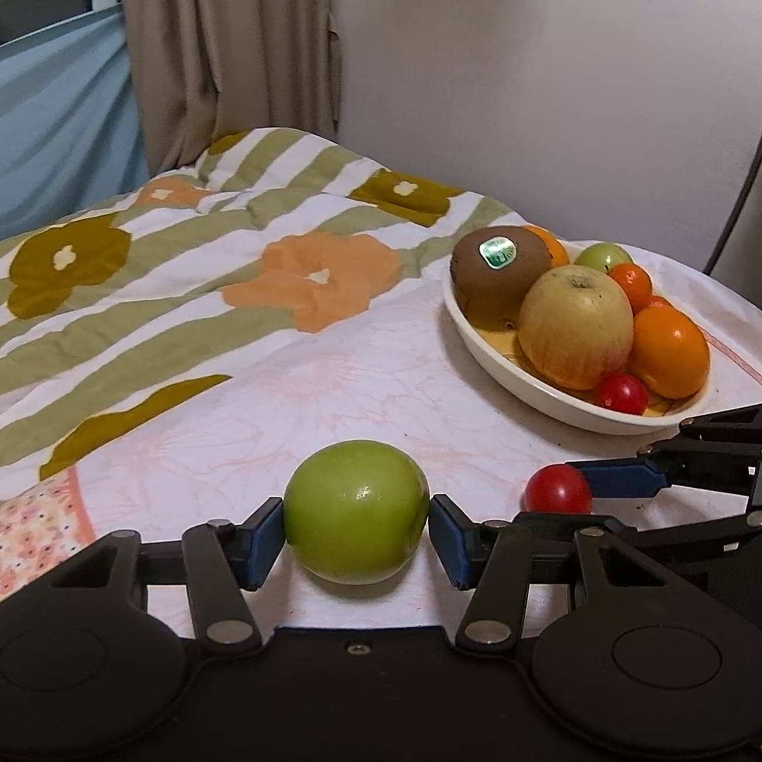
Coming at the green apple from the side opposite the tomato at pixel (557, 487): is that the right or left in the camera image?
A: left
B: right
A
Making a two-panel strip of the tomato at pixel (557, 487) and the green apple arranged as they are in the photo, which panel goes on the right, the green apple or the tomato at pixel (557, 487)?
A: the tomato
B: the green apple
A
